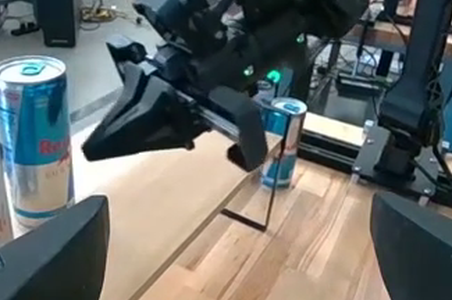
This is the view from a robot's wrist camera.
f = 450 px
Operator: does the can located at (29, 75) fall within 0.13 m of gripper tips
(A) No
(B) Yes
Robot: A
